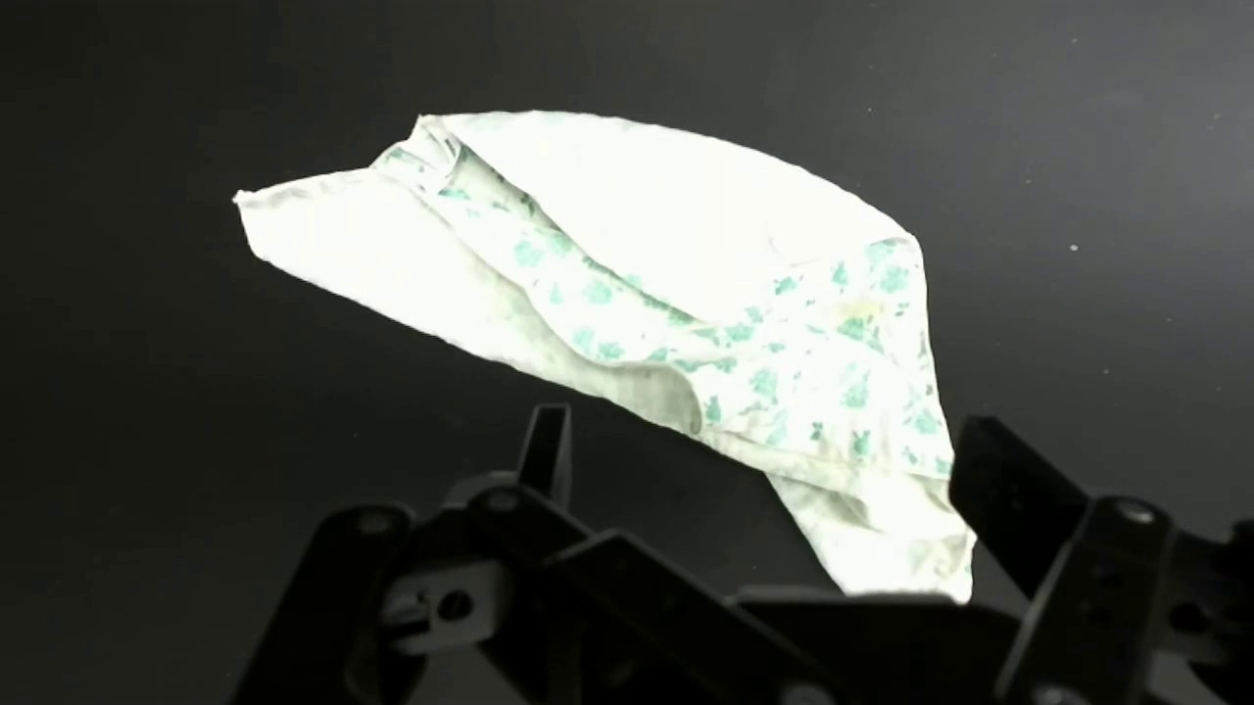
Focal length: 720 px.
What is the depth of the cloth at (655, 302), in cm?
32.4
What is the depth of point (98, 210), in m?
0.349
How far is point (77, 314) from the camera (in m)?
0.362
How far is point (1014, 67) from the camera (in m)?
0.303
